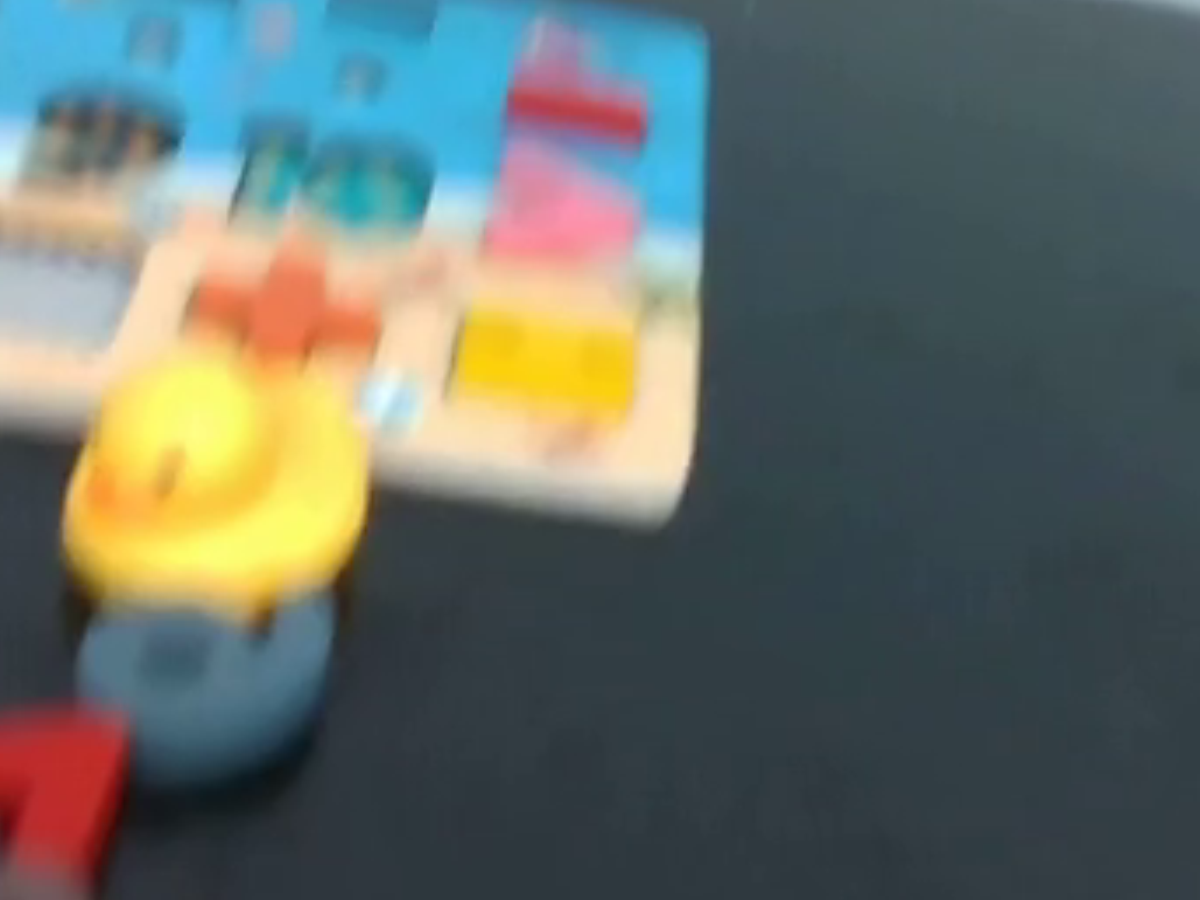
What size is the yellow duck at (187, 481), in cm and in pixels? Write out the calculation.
Actual span ≈ 4.5 cm
Edges: (74, 472), (363, 495)
Span in the image = √((363 − 74)² + (495 − 472)²) = 290 px
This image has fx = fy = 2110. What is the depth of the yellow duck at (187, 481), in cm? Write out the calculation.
Distance from the camera = focal length × actual span ÷ span in the image = 2110 × 4.5 ÷ 290 = 32.7 cm
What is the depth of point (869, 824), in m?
0.339
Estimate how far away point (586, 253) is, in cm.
44.5
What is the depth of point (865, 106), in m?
0.528
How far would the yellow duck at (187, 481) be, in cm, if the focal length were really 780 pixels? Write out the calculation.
Distance from the camera = focal length × actual span ÷ span in the image = 780 × 4.5 ÷ 290 = 12.1 cm
